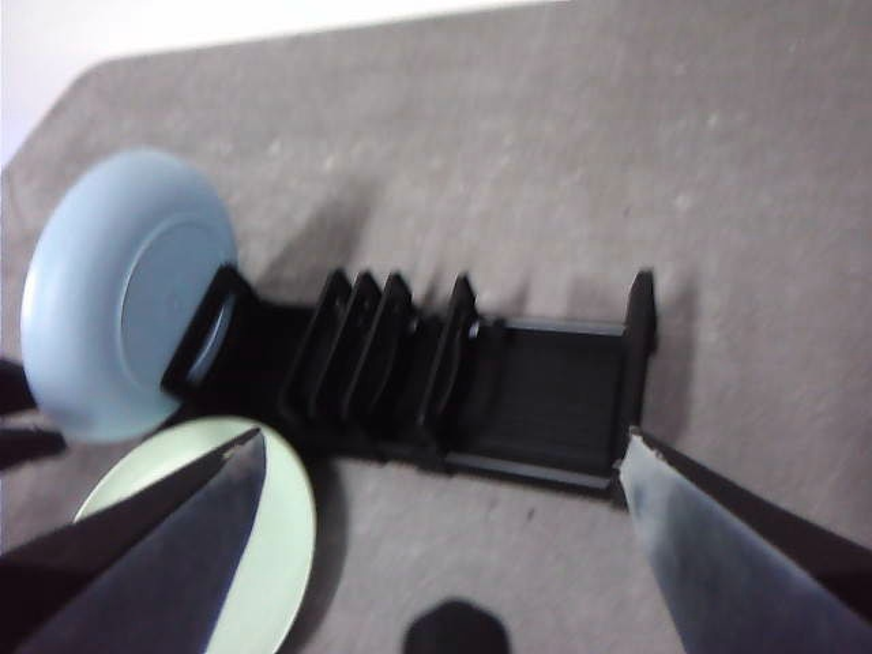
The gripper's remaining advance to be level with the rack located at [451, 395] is 24 centimeters.
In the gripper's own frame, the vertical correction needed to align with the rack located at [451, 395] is 12 centimeters down.
